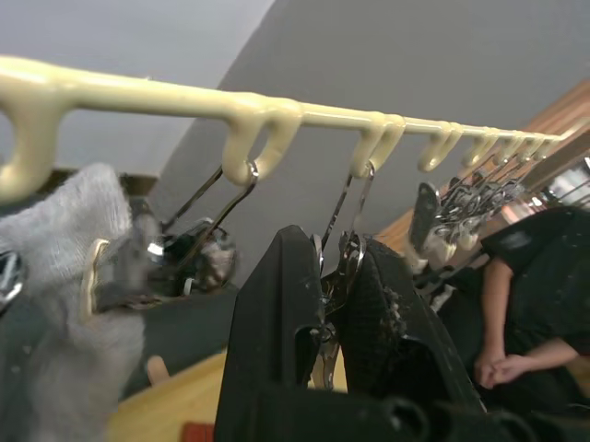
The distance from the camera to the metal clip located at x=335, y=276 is 9 cm.
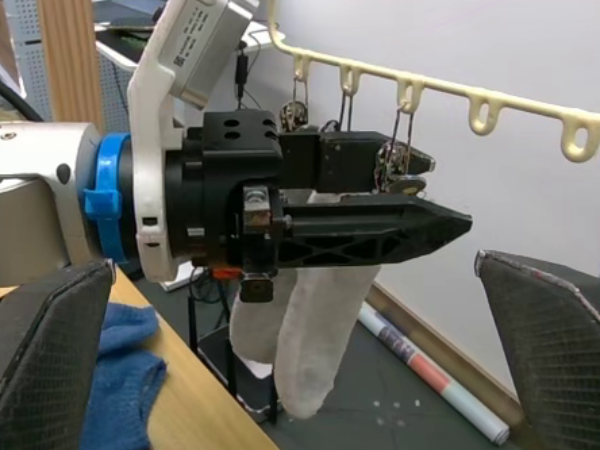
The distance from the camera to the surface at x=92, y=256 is 19 cm.
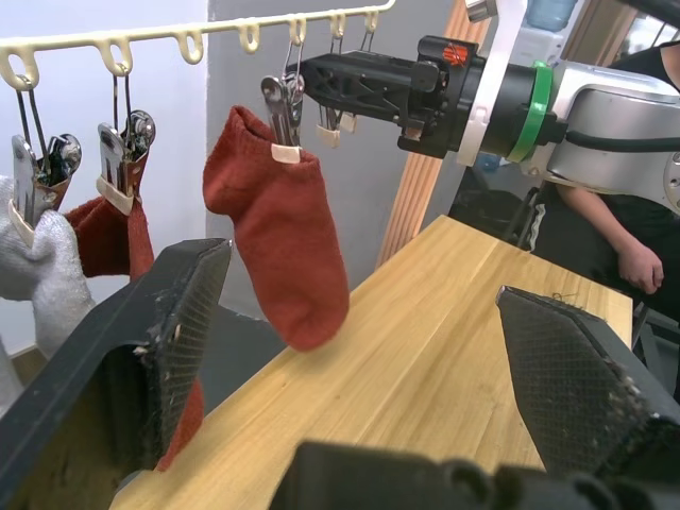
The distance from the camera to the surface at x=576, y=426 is 7 cm.
